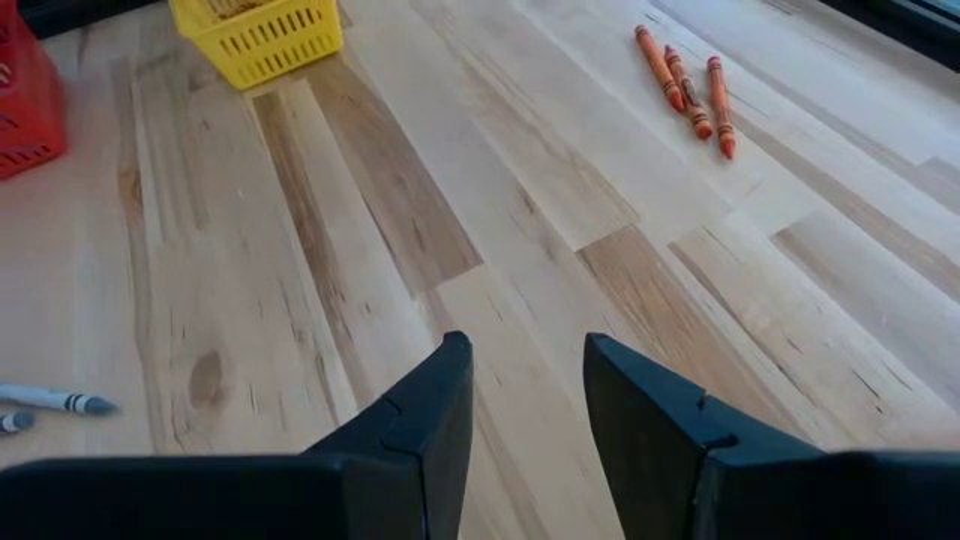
To get rid of the thin orange wax crayon at (714,68) with a single half-width crop, which side should I cut away, left or right? -> right
In a 1x2 grid whose cells are indexed by increasing x, which cell contains the grey crayon at (35,396), column 1 or column 0? -> column 0
If a scanner moves across this frame left to right, which of the grey crayon at (35,396) or the thin orange wax crayon at (714,68) gets scanned earlier? -> the grey crayon
